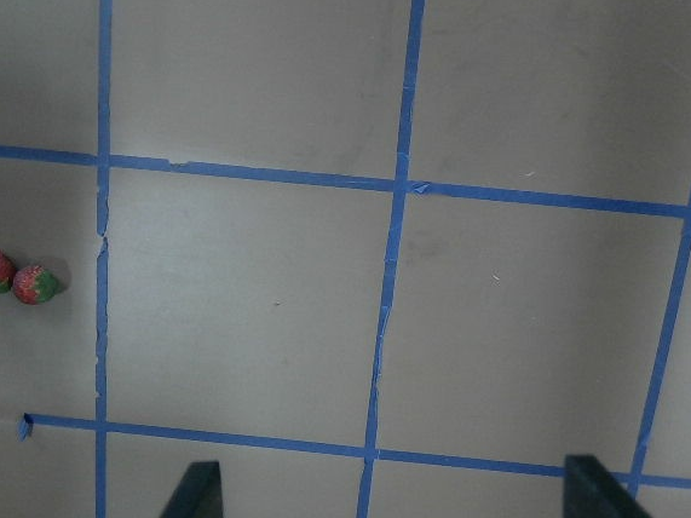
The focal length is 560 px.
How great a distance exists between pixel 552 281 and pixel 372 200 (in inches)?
6.50

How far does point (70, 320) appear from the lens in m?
0.491

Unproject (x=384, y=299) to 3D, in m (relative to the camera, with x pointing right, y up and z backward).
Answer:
(0.033, -0.034, -0.477)

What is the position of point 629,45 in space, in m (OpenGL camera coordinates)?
(0.218, 0.164, -0.433)

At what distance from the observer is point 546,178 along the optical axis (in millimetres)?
454

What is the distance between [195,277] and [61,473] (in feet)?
0.763

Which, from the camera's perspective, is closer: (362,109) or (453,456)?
(362,109)

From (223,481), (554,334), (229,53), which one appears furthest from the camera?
(223,481)

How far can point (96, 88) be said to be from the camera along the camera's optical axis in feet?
1.492

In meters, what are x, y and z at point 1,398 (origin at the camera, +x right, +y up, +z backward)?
(-0.312, -0.127, -0.507)

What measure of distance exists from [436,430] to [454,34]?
1.086 feet

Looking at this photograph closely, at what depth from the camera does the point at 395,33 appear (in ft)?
1.438

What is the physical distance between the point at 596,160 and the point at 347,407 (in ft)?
0.959

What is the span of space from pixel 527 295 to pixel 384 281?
120mm

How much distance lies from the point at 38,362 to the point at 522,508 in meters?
0.456

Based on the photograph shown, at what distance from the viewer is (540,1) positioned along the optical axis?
0.430 meters

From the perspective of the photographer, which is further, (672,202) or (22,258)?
(22,258)

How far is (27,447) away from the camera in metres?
0.515

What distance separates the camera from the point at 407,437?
0.499 meters

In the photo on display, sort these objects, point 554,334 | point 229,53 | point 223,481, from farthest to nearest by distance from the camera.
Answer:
1. point 223,481
2. point 554,334
3. point 229,53

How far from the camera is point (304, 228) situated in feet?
1.538

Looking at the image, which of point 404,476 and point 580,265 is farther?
point 404,476

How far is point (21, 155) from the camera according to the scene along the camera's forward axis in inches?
18.39
